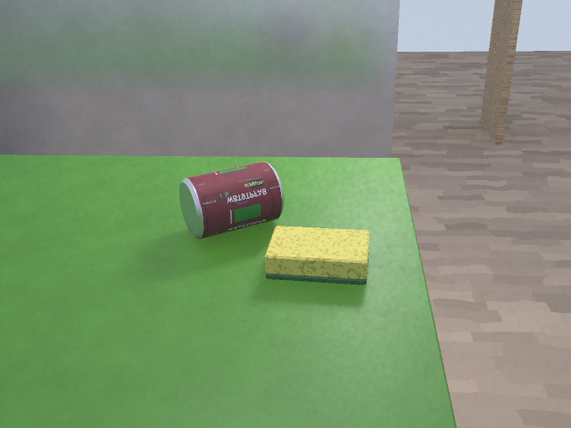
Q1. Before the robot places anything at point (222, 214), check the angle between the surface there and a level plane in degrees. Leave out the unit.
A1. 86

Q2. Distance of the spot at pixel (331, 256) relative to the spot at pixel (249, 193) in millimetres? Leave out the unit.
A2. 139

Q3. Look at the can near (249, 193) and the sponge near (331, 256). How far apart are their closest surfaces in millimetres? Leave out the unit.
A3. 37

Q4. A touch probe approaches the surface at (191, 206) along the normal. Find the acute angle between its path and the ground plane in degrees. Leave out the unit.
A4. 1

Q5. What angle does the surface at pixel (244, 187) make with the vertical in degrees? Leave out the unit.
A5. 43

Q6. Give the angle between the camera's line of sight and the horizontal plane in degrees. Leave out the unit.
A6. 27

